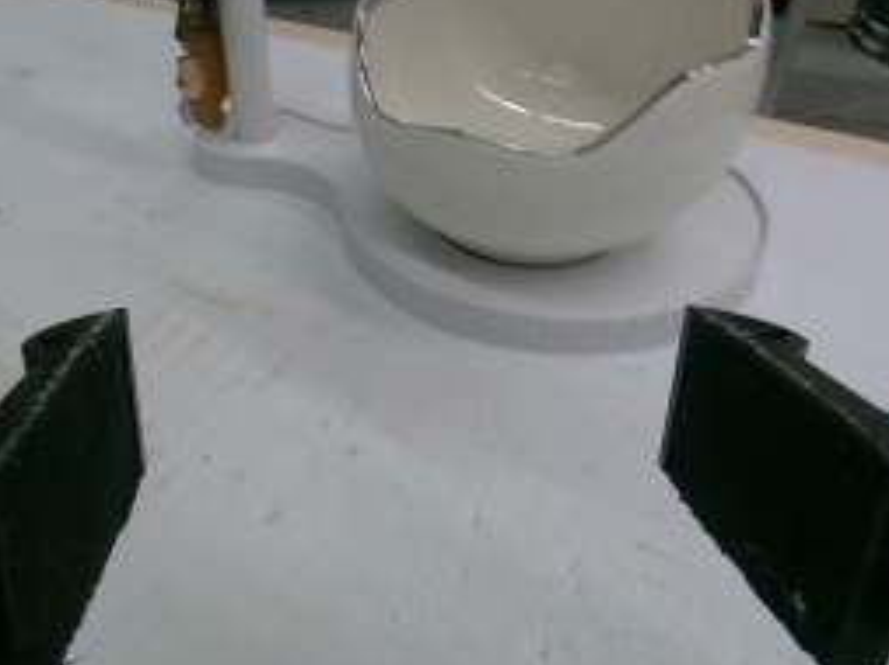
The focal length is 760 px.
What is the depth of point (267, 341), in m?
0.268
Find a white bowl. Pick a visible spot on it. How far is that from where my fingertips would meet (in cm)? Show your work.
Where the fingertips would meet: pixel (402, 442), depth ~ 11.2 cm
White bowl: pixel (558, 92), depth ~ 30.1 cm
Forward = object depth - fingertip depth = 30.1 - 11.2 = 18.9 cm
Right of the fingertips ~ 7.7 cm
Down from the fingertips ~ -12.8 cm
Straight-line distance = sqrt(forward**2 + right**2 + down**2) = sqrt(18.9**2 + 7.7**2 + (-12.8)**2) = 24.1 cm
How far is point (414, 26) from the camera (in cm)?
27.8
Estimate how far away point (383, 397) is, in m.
0.245
